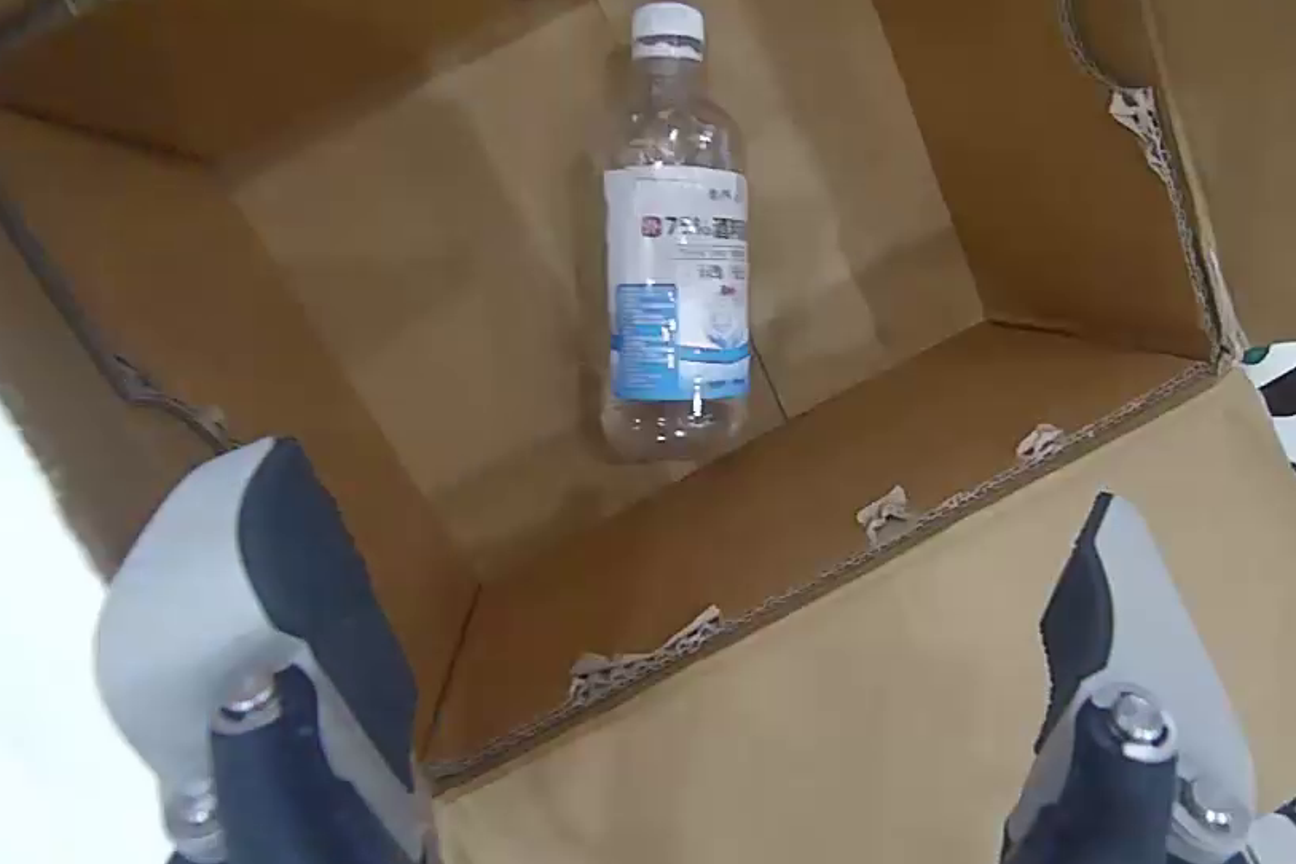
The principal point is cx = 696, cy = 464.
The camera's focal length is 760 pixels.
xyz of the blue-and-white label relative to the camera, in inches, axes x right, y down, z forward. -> [-0.5, -3.7, 11.6]
